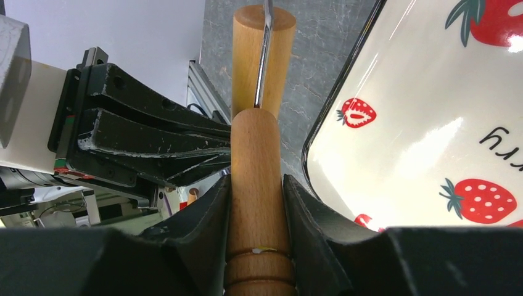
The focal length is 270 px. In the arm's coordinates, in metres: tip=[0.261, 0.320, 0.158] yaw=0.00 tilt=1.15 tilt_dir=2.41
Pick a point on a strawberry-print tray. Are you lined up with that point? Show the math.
Strawberry-print tray: at (412, 155)
Spot straight below the gripper: (410, 148)
Offset right in the picture ≈ 0.003 m
Offset up in the picture ≈ -0.006 m
Picture right, in the arm's axes = (cos(yaw), sin(yaw)) = (cos(0.00), sin(0.00)) = (1.000, 0.000)
Picture up, in the arm's axes = (-sin(yaw), cos(yaw)) = (0.000, 1.000)
Move = offset right × picture right + offset up × picture up = 0.003 × (1.000, 0.000) + (-0.006) × (0.000, 1.000) = (0.003, -0.006) m
New position = tip + move = (0.261, 0.320) + (0.003, -0.006) = (0.264, 0.314) m
Distance to move = √(0.003² + (-0.006)²) = 0.007 m
Lined up (within 0.02 m)? 0.007 < 0.02, so yes
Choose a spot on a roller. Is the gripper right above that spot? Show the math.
Roller: at (258, 267)
Spot straight below the gripper: (410, 148)
Offset right in the picture ≈ 0.052 m, after correcting for the viewing angle (in raw pixels, the point is left of the landing spot)
Offset up in the picture ≈ -0.011 m
Picture right, in the arm's axes = (cos(yaw), sin(yaw)) = (cos(0.00), sin(0.00)) = (1.000, 0.000)
Picture up, in the arm's axes = (-sin(yaw), cos(yaw)) = (0.000, 1.000)
Move = offset right × picture right + offset up × picture up = 0.052 × (1.000, 0.000) + (-0.011) × (0.000, 1.000) = (0.052, -0.011) m
New position = tip + move = (0.261, 0.320) + (0.052, -0.011) = (0.313, 0.309) m
Distance to move = √(0.052² + (-0.011)²) = 0.053 m
Lined up (within 0.02 m)? 0.053 ≥ 0.02, so no
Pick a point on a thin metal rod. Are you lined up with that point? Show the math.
Thin metal rod: at (260, 79)
Spot straight below the gripper: (410, 148)
Offset right in the picture ≈ -0.021 m
Offset up in the picture ≈ 0.055 m
Picture right, in the arm's axes = (cos(yaw), sin(yaw)) = (cos(0.00), sin(0.00)) = (1.000, 0.000)
Picture up, in the arm's axes = (-sin(yaw), cos(yaw)) = (0.000, 1.000)
Move = offset right × picture right + offset up × picture up = -0.021 × (1.000, 0.000) + 0.055 × (0.000, 1.000) = (-0.021, 0.055) m
New position = tip + move = (0.261, 0.320) + (-0.021, 0.055) = (0.240, 0.375) m
Distance to move = √((-0.021)² + 0.055²) = 0.059 m
Lined up (within 0.02 m)? 0.059 ≥ 0.02, so no
